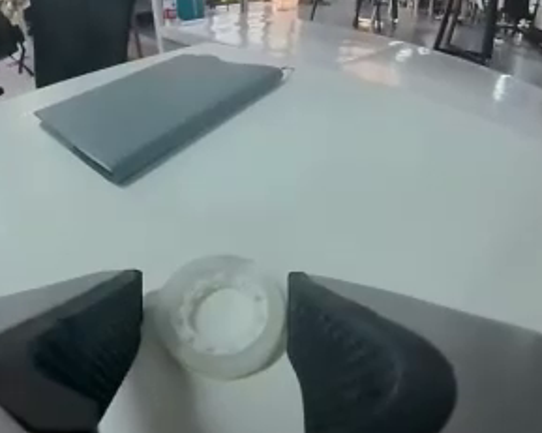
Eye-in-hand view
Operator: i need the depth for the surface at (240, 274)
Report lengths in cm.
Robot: Approximately 11.6 cm.
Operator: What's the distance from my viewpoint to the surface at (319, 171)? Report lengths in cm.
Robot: Around 19.3 cm.
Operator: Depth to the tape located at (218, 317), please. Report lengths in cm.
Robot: Roughly 11.4 cm.
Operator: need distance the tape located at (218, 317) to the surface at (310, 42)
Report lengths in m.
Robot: Estimated: 1.139 m.
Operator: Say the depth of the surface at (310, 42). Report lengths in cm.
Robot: The surface at (310, 42) sits about 98.4 cm away.
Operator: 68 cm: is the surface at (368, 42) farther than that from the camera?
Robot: Yes.
